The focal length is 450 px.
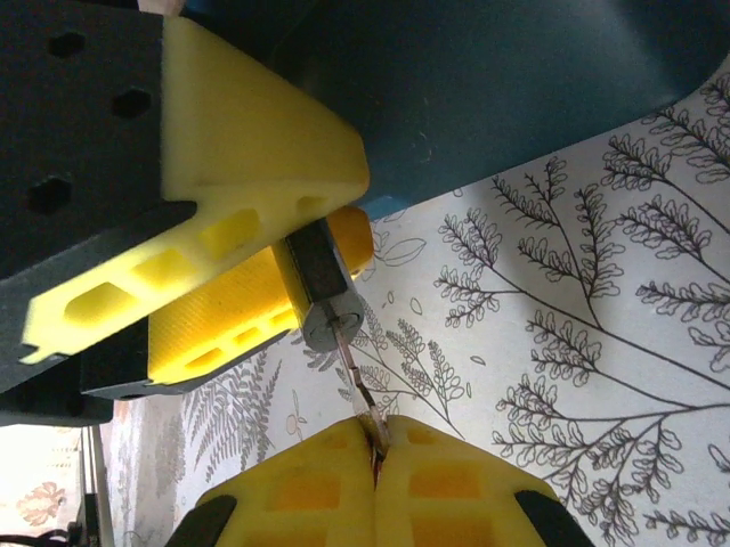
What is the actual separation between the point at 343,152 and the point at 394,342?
2.90 inches

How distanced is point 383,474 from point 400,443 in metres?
0.01

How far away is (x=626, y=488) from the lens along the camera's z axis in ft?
0.27

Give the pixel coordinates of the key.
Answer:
(356,382)

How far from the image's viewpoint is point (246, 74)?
0.08 metres

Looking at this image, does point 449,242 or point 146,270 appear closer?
point 146,270

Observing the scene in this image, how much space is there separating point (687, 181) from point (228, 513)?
98 millimetres

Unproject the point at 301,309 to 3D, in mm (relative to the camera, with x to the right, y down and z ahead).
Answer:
(-13, 7, 84)

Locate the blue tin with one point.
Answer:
(513, 92)

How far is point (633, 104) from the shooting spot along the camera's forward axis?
89mm

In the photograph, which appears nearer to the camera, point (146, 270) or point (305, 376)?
point (146, 270)

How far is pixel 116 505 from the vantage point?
38.8 cm

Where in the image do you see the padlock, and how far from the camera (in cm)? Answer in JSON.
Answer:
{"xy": [325, 294], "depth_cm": 8.1}

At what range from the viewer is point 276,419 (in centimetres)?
19.3

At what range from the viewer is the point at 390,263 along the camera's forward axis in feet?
0.50

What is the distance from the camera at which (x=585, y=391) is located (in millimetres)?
91

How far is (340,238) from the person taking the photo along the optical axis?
10.2 centimetres

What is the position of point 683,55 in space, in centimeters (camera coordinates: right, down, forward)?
(5.8, -4.0, 8.0)

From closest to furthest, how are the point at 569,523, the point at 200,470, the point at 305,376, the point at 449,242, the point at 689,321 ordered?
1. the point at 569,523
2. the point at 689,321
3. the point at 449,242
4. the point at 305,376
5. the point at 200,470

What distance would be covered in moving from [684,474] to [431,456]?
0.04 m
